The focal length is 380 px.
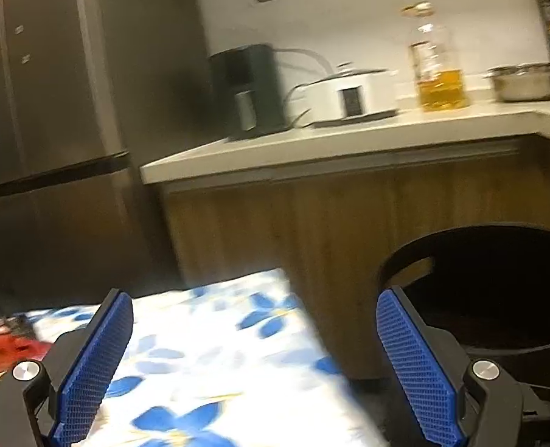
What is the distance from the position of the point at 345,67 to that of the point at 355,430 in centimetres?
105.4

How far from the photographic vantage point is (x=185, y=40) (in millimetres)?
1205

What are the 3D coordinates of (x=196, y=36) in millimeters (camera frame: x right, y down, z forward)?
(-293, -707, 1276)

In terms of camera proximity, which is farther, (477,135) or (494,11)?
(494,11)

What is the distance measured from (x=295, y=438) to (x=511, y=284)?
29.1cm

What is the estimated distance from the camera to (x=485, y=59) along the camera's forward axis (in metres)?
1.098

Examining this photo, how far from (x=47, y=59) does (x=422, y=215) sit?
1.037 metres

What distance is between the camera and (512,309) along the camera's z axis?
1.212ft

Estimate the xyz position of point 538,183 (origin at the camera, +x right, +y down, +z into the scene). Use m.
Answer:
(0.600, -0.080, 0.700)

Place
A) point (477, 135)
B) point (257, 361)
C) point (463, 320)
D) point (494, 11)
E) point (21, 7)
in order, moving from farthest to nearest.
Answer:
point (494, 11), point (21, 7), point (477, 135), point (463, 320), point (257, 361)

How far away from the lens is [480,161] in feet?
2.409

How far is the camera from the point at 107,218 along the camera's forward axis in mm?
915

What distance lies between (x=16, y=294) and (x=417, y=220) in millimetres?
1439

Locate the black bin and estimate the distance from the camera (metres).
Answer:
[499, 287], 0.376 metres

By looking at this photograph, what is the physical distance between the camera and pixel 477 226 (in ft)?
1.230

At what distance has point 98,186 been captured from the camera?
88.8 centimetres

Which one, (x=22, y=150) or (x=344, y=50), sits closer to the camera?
(x=22, y=150)

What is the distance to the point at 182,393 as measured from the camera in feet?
1.054
